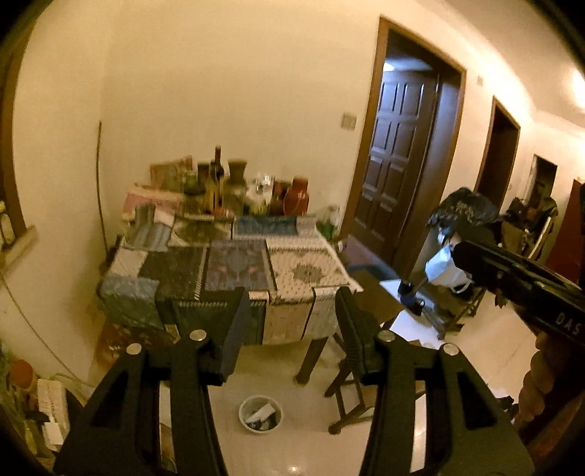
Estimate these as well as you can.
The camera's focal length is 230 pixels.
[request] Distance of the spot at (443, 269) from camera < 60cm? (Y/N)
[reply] N
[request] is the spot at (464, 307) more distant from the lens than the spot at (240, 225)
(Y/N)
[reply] Y
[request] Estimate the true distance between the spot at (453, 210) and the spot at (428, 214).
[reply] 24cm
